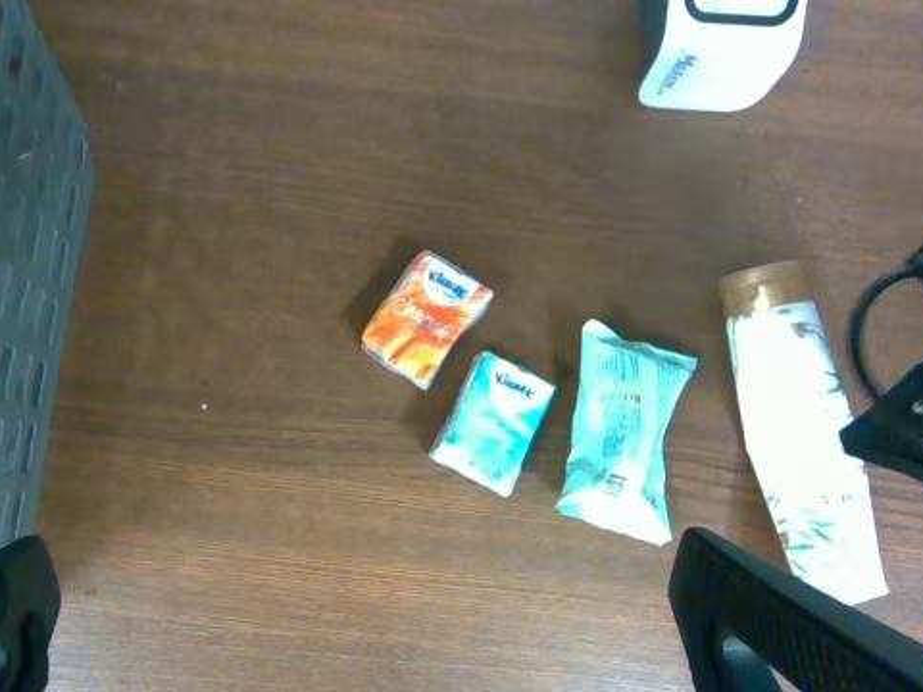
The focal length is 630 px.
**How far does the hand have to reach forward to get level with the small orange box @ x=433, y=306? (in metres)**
0.296 m in the pointing direction.

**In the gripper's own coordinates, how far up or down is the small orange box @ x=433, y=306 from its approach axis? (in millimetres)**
It's 79 mm down in the gripper's frame.

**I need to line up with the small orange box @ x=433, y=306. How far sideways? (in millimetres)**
Roughly 40 mm to the right.

